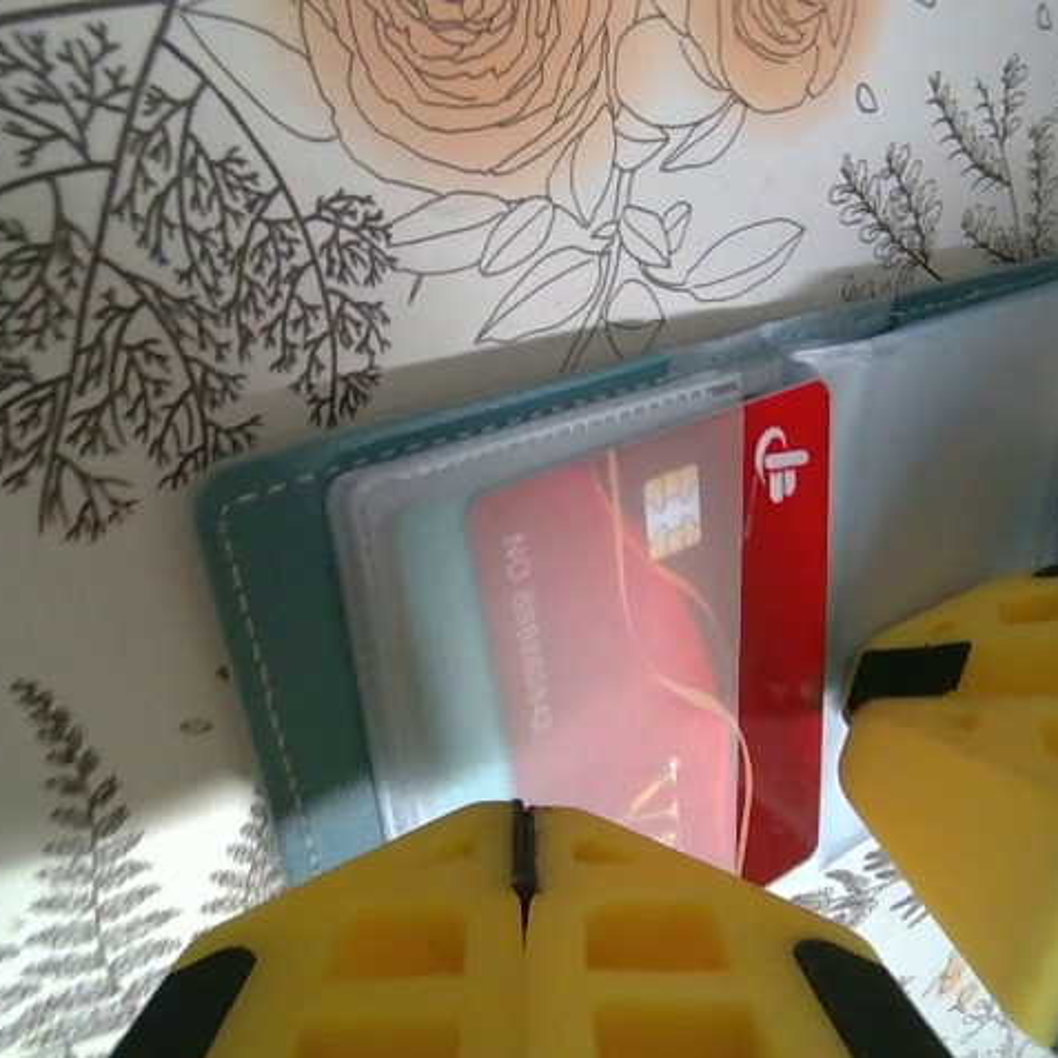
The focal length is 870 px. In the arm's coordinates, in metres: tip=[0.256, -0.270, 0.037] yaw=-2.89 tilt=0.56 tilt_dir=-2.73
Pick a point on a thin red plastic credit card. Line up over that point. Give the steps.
Thin red plastic credit card: pixel (633, 644)
Spot straight below the gripper: (456, 775)
Offset right in the picture ≈ 0.026 m
Offset up in the picture ≈ 0.012 m
Picture right, in the arm's axes = (cos(yaw), sin(yaw)) = (cos(-2.89), sin(-2.89)) = (-0.969, -0.249)
Picture up, in the arm's axes = (-sin(yaw), cos(yaw)) = (0.249, -0.969)
Move = offset right × picture right + offset up × picture up = 0.026 × (-0.969, -0.249) + 0.012 × (0.249, -0.969) = (-0.022, -0.018) m
Goal = tip + move = (0.256, -0.270) + (-0.022, -0.018) = (0.234, -0.288) m
Length of the move = √((-0.022)² + (-0.018)²) = 0.028 m
Already lined up (within 0.02 m)? 0.028 ≥ 0.02, so no
